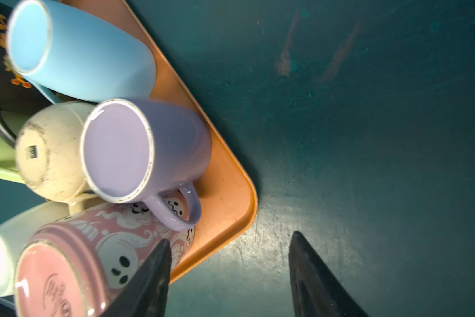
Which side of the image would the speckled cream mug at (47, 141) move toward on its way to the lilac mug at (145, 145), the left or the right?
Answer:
right
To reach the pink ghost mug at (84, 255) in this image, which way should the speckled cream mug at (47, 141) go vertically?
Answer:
down
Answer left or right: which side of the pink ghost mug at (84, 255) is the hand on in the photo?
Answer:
right
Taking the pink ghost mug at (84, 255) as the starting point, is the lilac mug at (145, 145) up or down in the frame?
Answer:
up
